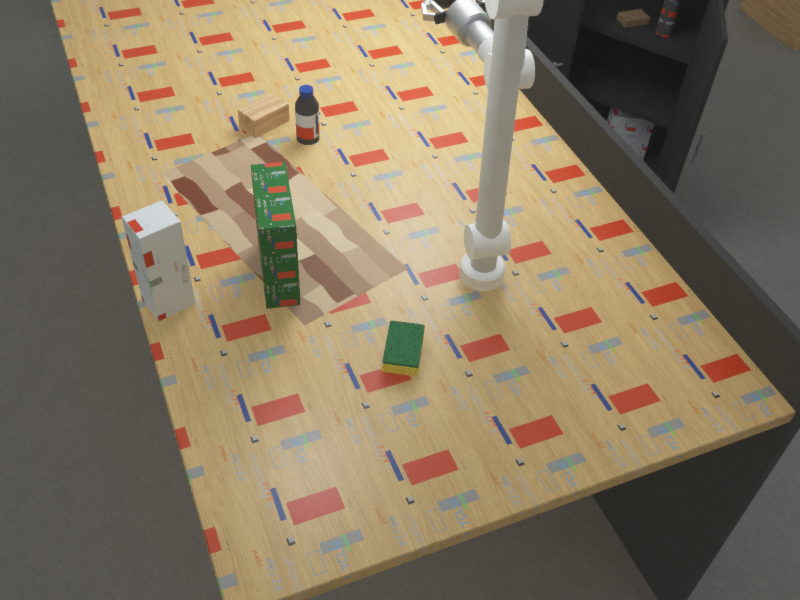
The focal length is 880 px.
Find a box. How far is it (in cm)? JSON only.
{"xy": [159, 259], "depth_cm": 146.6}
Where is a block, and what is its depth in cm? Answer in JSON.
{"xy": [263, 115], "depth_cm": 190.6}
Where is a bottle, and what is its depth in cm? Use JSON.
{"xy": [307, 116], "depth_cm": 186.4}
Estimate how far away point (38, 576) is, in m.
2.074
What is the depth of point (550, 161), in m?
1.919
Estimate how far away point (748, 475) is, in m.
1.652
